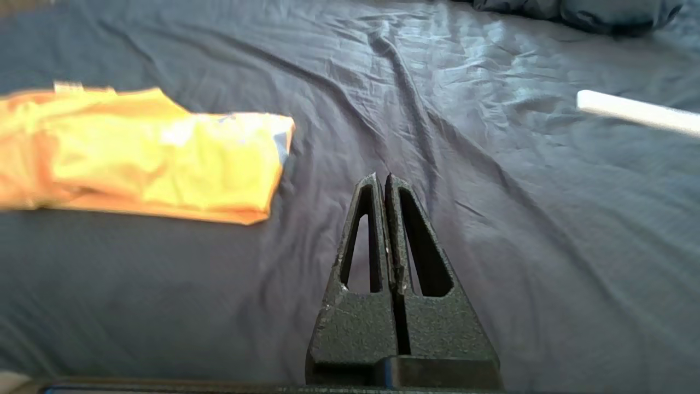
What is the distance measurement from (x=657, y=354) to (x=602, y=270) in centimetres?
7.7

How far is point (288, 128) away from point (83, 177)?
8.07 inches

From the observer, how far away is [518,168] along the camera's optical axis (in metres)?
0.420

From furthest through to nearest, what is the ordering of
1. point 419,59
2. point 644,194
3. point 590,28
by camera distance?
point 590,28 → point 419,59 → point 644,194

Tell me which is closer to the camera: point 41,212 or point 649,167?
point 41,212

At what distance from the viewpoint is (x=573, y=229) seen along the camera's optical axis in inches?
14.11

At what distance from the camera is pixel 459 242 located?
33.6 cm

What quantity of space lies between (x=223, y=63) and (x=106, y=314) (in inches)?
16.66

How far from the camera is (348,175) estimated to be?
39.0 cm

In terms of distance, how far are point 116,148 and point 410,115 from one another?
353mm

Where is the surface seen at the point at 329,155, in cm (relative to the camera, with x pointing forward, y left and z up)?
(41.5, 2.5, 5.0)

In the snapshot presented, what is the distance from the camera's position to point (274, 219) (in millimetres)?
345

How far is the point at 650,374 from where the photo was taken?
0.913 feet

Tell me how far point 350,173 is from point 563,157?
27.9cm

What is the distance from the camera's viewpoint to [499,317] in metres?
0.299

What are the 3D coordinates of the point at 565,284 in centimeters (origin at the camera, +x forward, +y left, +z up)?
(32.2, -19.7, -7.9)

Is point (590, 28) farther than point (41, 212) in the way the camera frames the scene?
Yes

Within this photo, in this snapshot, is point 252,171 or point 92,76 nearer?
point 252,171

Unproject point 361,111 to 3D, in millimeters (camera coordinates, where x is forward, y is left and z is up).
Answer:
(495, -15, 121)

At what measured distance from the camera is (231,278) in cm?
30.7

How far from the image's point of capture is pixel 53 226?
0.330 meters

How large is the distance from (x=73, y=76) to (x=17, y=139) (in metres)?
0.224

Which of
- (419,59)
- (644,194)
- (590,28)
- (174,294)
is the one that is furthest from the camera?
(590,28)
